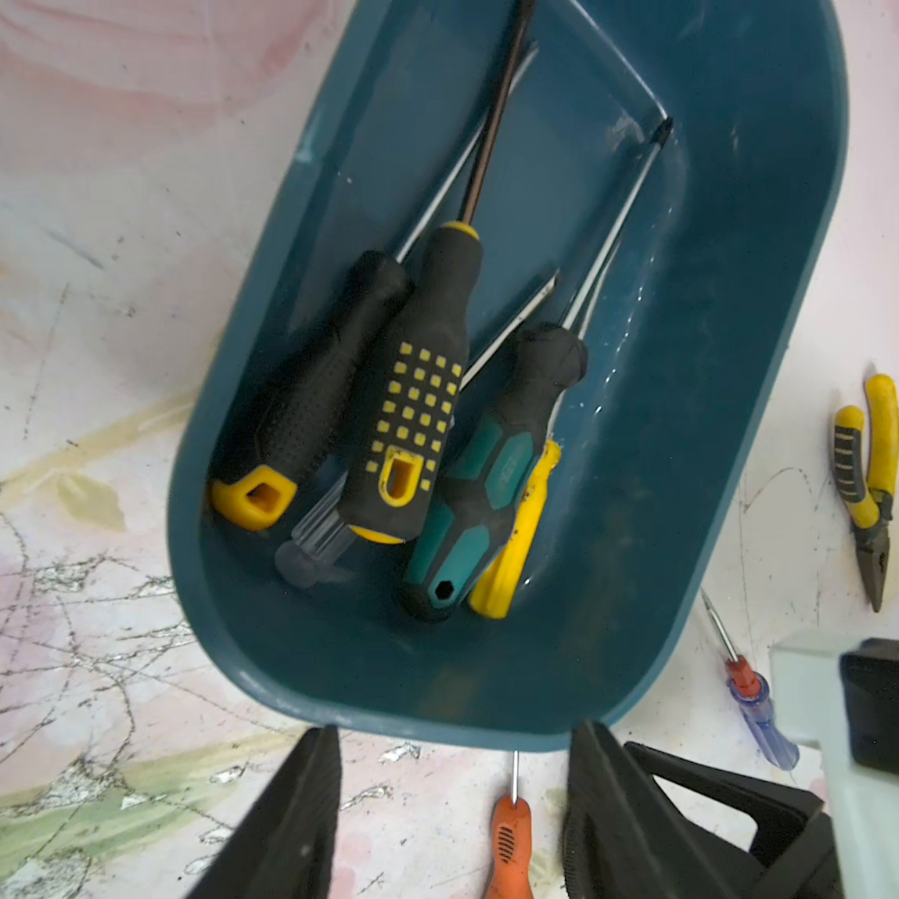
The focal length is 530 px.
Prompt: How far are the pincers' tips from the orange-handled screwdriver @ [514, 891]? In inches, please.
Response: 7 inches

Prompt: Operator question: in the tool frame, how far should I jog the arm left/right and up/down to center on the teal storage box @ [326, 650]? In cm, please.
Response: 4 centimeters to the left / 2 centimeters down

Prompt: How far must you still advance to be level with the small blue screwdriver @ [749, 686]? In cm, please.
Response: 15 centimeters

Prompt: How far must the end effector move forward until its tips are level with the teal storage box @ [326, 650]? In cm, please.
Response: 5 centimeters

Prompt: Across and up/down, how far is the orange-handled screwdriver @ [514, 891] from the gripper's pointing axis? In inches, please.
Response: 1 inch to the right and 7 inches down

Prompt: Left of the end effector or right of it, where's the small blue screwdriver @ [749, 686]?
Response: right

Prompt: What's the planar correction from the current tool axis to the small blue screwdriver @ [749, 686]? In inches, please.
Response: 7 inches to the right / 6 inches down

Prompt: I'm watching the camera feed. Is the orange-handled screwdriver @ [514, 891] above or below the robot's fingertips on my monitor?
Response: below

